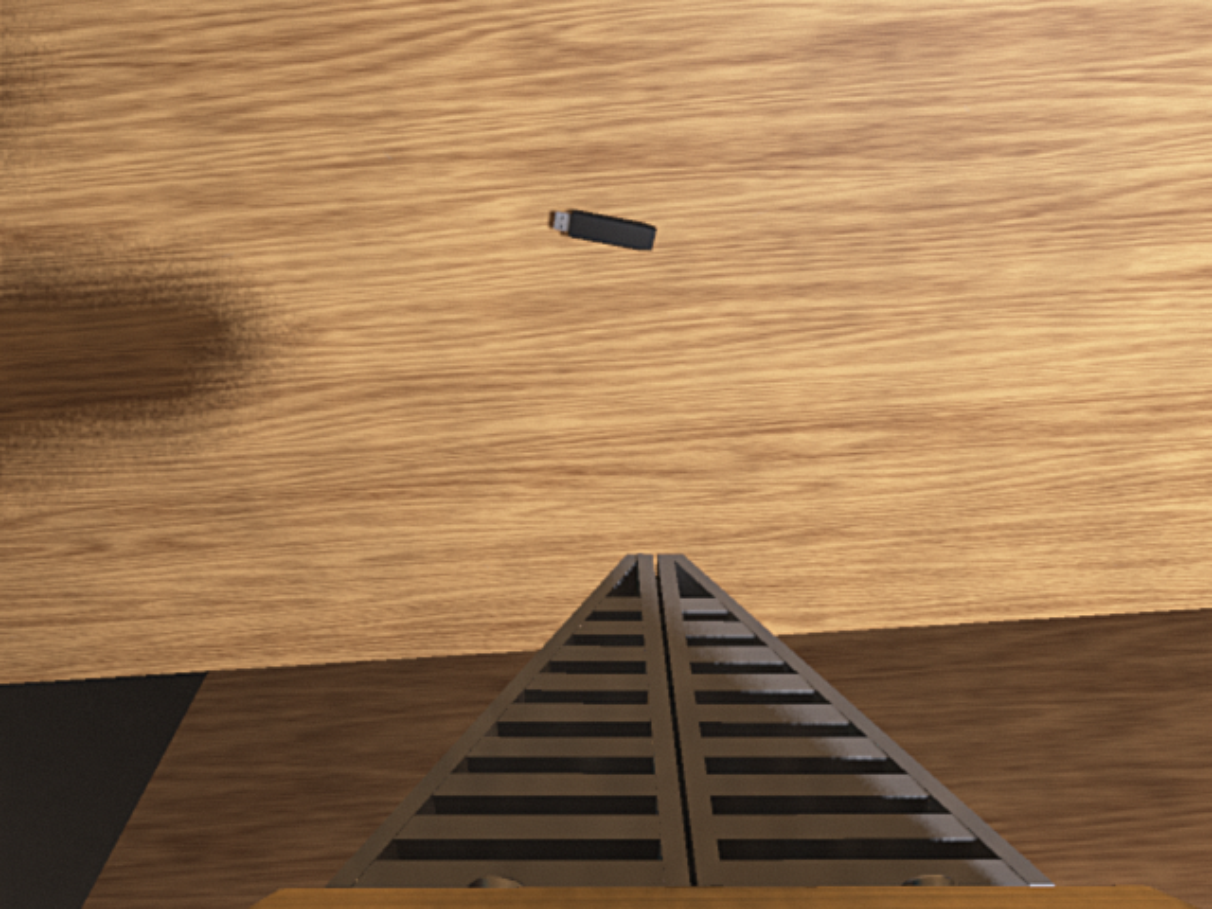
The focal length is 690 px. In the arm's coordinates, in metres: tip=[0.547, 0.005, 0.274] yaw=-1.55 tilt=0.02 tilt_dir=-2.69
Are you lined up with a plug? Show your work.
Plug: pixel (606, 230)
Going straight down, the gripper lands at: (612, 191)
Gap right in the picture: about -0.002 m
Gap up in the picture: about -0.015 m
Picture right, in the arm's axes = (cos(yaw), sin(yaw)) = (cos(-1.55), sin(-1.55)) = (0.021, -1.000)
Picture up, in the arm's axes = (-sin(yaw), cos(yaw)) = (1.000, 0.021)
Move = gap right * picture right + gap up * picture up = -0.002 * (0.021, -1.000) + (-0.015) * (1.000, 0.021) = (-0.015, 0.002) m
New position = tip + move = (0.547, 0.005) + (-0.015, 0.002) = (0.532, 0.007) m
Distance to move = sqrt((-0.015)^2 + 0.002^2) = 0.015 m
Lined up (within 0.02 m)? 0.015 < 0.02, so yes
